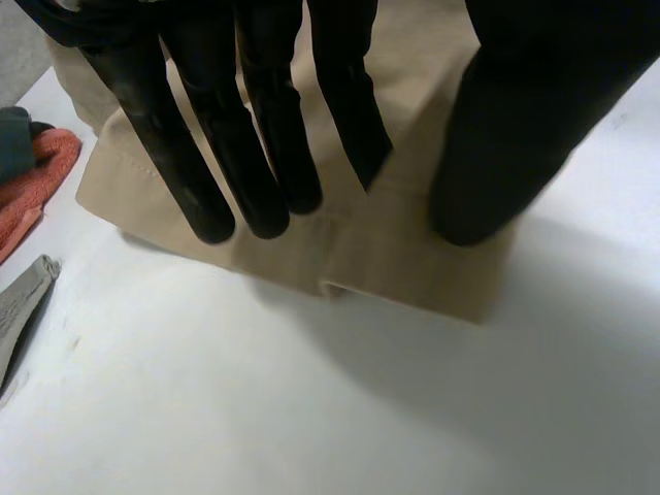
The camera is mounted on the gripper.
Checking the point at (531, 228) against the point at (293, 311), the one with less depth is the point at (531, 228).
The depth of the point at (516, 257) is 11.8 cm.
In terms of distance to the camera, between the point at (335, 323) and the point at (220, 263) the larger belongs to the point at (220, 263).
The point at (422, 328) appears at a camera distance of 12.0 cm.
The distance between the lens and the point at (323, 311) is 13.8 cm.
